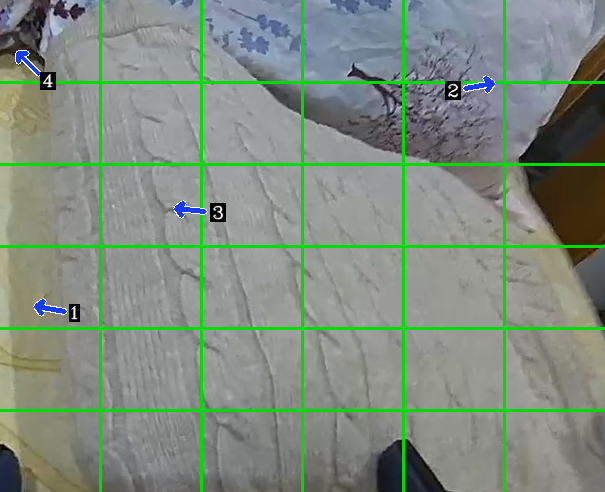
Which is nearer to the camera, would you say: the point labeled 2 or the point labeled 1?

the point labeled 1

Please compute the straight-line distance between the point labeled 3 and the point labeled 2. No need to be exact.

10 inches

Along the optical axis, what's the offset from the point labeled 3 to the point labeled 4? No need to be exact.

3 inches

